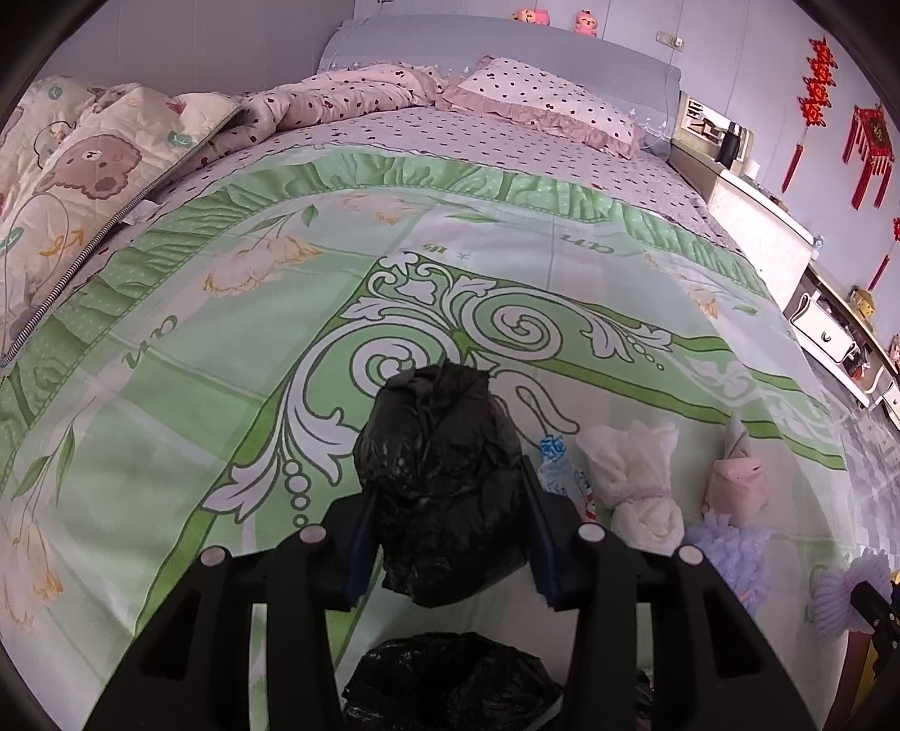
Operator: If you measured from the camera, would the green bedspread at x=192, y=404 or the black plastic bag at x=439, y=450 be closer?
Robot: The black plastic bag
Operator: Looking at the picture, what's the actual width of the black plastic bag at x=439, y=450?
Robot: 44 mm
Operator: what's the real distance the black plastic bag at x=439, y=450 to the green bedspread at x=192, y=404
Robot: 178 mm
